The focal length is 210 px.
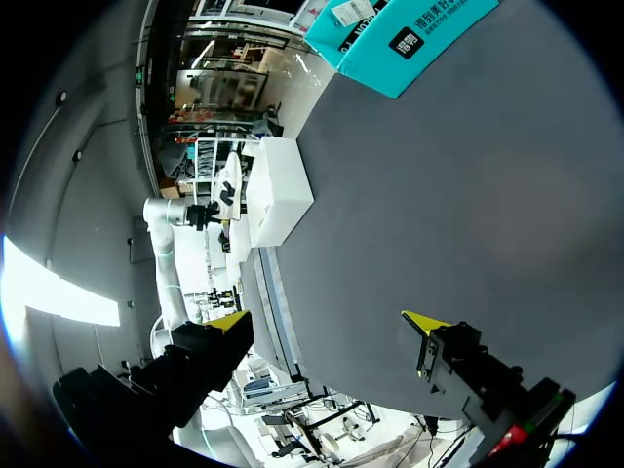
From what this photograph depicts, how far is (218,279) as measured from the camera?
374.8 cm

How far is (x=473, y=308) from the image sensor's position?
25.7 centimetres

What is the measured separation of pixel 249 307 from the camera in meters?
2.043

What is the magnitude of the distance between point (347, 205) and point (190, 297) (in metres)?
1.592

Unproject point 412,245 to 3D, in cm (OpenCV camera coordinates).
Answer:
(16.2, 1.0, 36.1)

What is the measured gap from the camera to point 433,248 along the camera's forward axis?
1.062 feet

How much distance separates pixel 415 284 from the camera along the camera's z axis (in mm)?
359

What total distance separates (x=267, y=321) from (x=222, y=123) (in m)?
3.065

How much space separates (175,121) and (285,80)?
2068 millimetres

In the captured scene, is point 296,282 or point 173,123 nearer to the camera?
point 296,282

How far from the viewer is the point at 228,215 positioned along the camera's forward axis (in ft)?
2.504

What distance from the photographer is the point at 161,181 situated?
347.9 centimetres

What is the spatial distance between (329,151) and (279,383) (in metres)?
2.541

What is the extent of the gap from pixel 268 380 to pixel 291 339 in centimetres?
281.6

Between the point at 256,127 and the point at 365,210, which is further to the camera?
the point at 256,127

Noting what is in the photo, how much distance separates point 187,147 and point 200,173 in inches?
30.31

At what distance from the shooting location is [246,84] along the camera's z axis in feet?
12.410

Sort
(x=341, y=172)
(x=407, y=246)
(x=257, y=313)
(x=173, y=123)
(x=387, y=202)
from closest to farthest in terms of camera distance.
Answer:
(x=407, y=246) → (x=387, y=202) → (x=341, y=172) → (x=257, y=313) → (x=173, y=123)

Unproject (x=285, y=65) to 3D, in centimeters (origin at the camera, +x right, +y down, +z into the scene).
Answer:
(-82.4, -344.8, 290.4)

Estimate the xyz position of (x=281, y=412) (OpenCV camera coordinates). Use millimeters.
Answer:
(-489, 1860, 1574)

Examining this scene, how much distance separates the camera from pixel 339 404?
1.511 m

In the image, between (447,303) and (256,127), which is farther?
(256,127)

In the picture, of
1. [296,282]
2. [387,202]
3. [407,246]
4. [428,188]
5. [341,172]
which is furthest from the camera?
[296,282]
